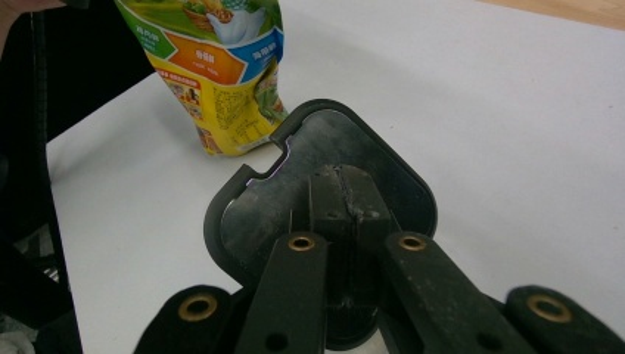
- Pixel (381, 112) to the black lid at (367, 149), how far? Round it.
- 19cm
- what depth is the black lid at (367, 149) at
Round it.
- 13cm
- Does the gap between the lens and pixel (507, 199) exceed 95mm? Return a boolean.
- true
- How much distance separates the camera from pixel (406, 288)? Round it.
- 6cm
